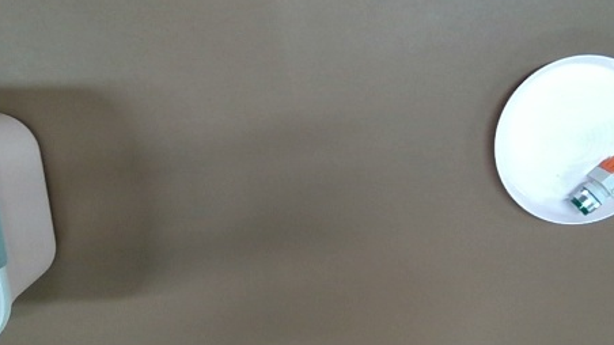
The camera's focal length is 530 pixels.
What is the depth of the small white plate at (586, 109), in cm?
57.8
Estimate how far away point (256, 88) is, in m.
0.575
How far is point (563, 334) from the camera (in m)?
0.639
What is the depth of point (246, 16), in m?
0.557
